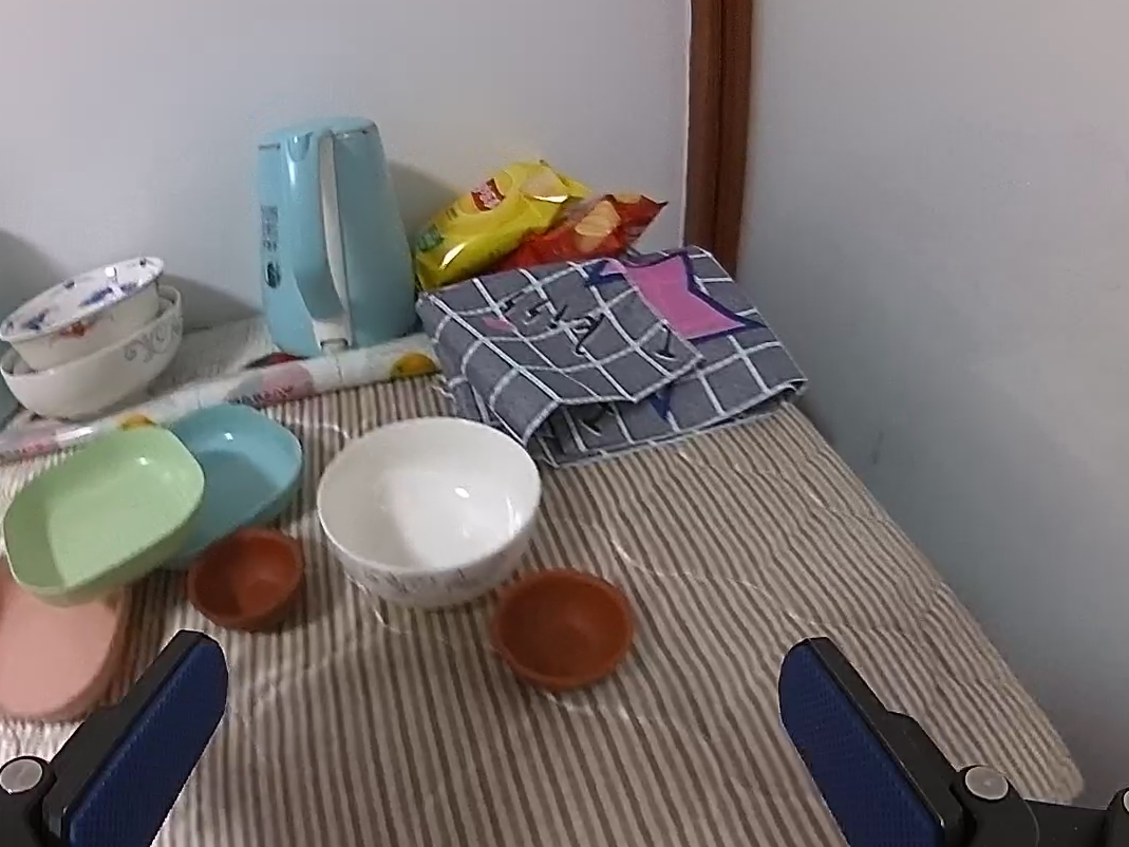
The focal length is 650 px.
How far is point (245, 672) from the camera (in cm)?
32.5
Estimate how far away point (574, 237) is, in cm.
54.9
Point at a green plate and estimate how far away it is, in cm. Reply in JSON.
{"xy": [100, 516], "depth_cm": 37.8}
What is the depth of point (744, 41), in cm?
56.1
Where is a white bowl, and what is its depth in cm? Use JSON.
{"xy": [429, 507], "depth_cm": 39.3}
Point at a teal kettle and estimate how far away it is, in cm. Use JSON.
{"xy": [335, 245], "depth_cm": 49.2}
